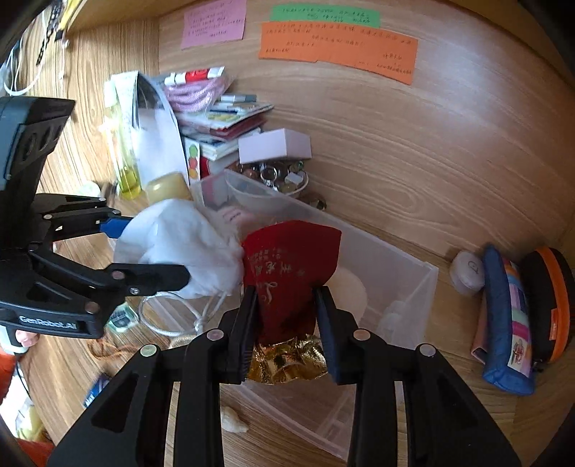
### From the camera's point of view, is the spot at (386,79) or the spot at (239,427) farther away? Use a full sentence.
Comparing how far the spot at (239,427) and the spot at (386,79) are from the camera, the farther is the spot at (386,79).

### What's the distance to the spot at (175,168) from the camera position? A rough figure will do. Tell me briefly.
The spot at (175,168) is at a depth of 0.26 m.

### please estimate depth for the spot at (424,97)
A rough figure will do. Use a full sentence.
The distance from the camera to the spot at (424,97) is 0.17 m.

### Which is further off, the spot at (240,374) or the spot at (306,257)? Use a full sentence.
Comparing the spot at (306,257) and the spot at (240,374), the more distant object is the spot at (306,257).

### need distance the spot at (386,79) to the spot at (424,97)
A rough figure will do. Use a full sentence.
The distance of the spot at (386,79) from the spot at (424,97) is about 0.05 m.

